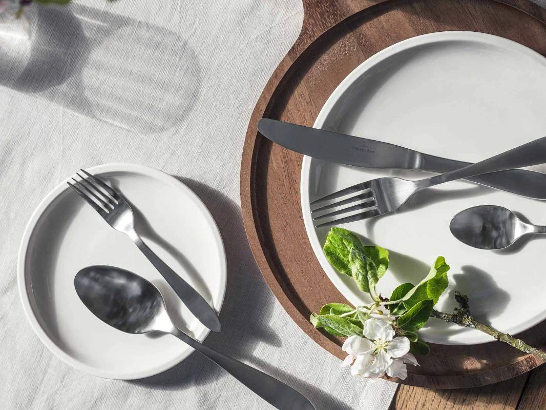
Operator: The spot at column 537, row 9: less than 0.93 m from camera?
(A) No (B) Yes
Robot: B
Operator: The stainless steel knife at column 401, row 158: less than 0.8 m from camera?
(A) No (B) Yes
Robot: B
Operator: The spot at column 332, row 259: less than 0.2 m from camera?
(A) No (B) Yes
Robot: A
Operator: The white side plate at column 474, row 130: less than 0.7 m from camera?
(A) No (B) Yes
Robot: B
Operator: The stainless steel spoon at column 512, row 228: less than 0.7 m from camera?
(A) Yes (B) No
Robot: A
